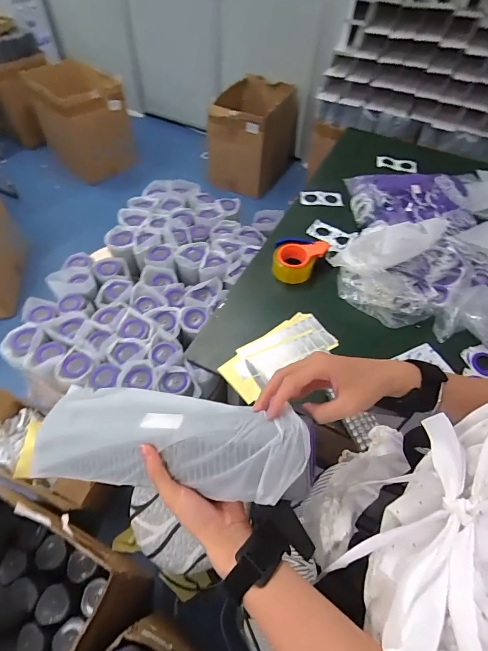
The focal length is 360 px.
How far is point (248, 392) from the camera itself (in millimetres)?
741

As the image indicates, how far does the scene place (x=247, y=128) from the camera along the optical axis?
218.7cm

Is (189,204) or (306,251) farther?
(189,204)

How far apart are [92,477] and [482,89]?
2.29 meters

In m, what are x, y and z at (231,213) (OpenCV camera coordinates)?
(-0.045, -0.402, 1.296)

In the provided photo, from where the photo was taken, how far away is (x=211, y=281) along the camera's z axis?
1061 mm

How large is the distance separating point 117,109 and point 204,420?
2609mm

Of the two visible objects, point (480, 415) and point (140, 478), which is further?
point (140, 478)

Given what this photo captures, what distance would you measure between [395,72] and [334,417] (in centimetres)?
216.6

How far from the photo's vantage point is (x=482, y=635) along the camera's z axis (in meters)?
0.17

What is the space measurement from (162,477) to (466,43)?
2.23 metres

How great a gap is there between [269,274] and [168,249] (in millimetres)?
397

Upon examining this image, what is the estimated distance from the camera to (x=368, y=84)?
1.93 metres

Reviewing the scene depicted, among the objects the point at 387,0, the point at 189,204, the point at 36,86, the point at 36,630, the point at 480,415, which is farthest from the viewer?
the point at 36,86

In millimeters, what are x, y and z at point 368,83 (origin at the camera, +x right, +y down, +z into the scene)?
(663, -1291, 1927)

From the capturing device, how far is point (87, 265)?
107.1 centimetres

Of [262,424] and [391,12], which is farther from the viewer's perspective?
[391,12]

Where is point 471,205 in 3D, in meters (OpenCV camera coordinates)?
(0.731, -0.383, 1.157)

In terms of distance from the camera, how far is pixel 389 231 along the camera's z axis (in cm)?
86.3

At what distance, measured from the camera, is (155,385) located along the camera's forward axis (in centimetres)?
86.4

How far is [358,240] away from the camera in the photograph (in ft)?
3.28

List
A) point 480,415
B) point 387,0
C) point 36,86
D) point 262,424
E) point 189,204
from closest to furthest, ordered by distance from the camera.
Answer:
point 480,415 < point 262,424 < point 189,204 < point 387,0 < point 36,86

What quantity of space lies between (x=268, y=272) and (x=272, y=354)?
252 mm
